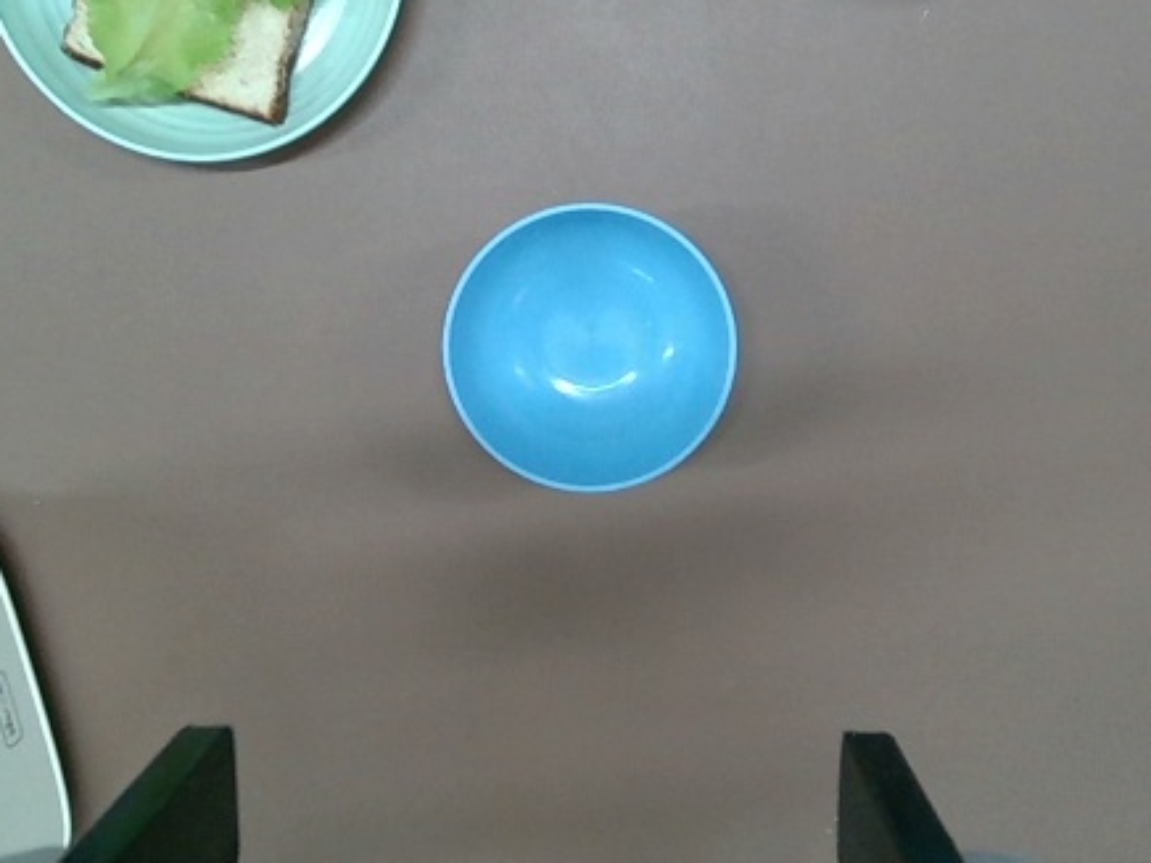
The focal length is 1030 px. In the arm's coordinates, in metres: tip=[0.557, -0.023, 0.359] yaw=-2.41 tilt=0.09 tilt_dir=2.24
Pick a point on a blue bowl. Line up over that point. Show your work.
Blue bowl: at (590, 349)
Where the gripper would land: (590, 367)
Offset right in the picture ≈ 0.000 m
Offset up in the picture ≈ 0.008 m
Picture right, in the arm's axes = (cos(yaw), sin(yaw)) = (cos(-2.41), sin(-2.41)) = (-0.744, -0.668)
Picture up, in the arm's axes = (-sin(yaw), cos(yaw)) = (0.668, -0.744)
Move = offset right × picture right + offset up × picture up = 0.000 × (-0.744, -0.668) + 0.008 × (0.668, -0.744) = (0.005, -0.006) m
Target = tip + move = (0.557, -0.023) + (0.005, -0.006) = (0.562, -0.029) m
Length of the move = √(0.005² + (-0.006)²) = 0.008 m
Lined up to begin with (within 0.02 m)? 0.008 < 0.02, so yes
